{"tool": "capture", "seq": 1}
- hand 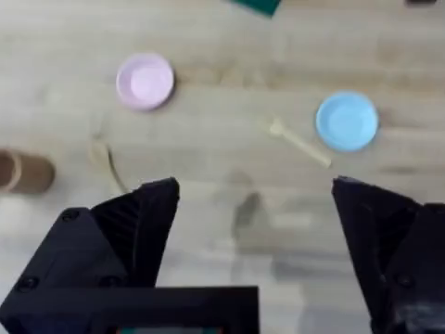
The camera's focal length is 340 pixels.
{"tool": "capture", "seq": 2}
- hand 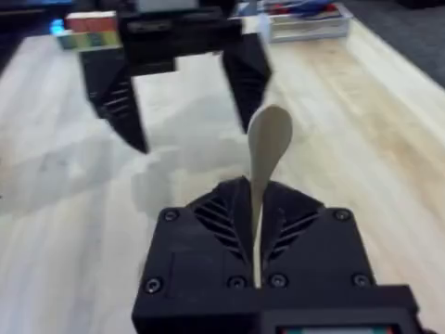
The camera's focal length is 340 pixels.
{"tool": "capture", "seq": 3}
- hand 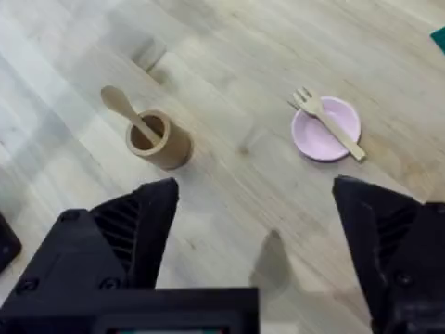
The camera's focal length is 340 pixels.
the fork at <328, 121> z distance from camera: 15.2 inches
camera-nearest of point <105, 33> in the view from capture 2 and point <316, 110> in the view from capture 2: point <316, 110> in the view from capture 2
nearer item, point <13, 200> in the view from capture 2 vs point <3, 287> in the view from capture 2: point <3, 287> in the view from capture 2
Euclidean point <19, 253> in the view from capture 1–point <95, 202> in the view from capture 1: 4.7 inches
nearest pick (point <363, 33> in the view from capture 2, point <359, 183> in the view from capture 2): point <359, 183> in the view from capture 2
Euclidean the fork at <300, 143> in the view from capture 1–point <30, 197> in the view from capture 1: 14.7 inches
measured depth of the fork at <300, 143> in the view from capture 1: 17.5 inches
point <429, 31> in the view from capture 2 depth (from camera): 110.4 inches
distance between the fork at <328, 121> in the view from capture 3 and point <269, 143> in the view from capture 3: 3.0 inches
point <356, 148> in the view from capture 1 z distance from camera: 16.7 inches
